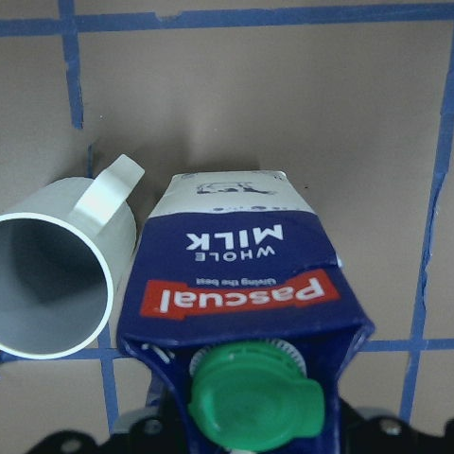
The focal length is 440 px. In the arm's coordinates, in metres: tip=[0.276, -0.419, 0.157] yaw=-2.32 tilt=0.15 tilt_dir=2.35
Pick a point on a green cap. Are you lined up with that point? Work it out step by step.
Green cap: pixel (254, 402)
Where the gripper would land: (225, 248)
Error right in the image ≈ 0.001 m
Error up in the image ≈ 0.025 m (measured parallel to the ground, though from here the point appears below the landing spot)
Image right, in the arm's axes = (cos(yaw), sin(yaw)) = (cos(-2.32), sin(-2.32)) = (-0.681, -0.732)
Image up, in the arm's axes = (-sin(yaw), cos(yaw)) = (0.732, -0.681)
Move = error right * image right + error up * image up = 0.001 * (-0.681, -0.732) + 0.025 * (0.732, -0.681) = (0.018, -0.018) m
Goal = tip + move = (0.276, -0.419) + (0.018, -0.018) = (0.294, -0.437) m
Distance to move = sqrt(0.018^2 + (-0.018)^2) = 0.025 m
Lined up (within 0.02 m)? 0.025 >= 0.02, so no
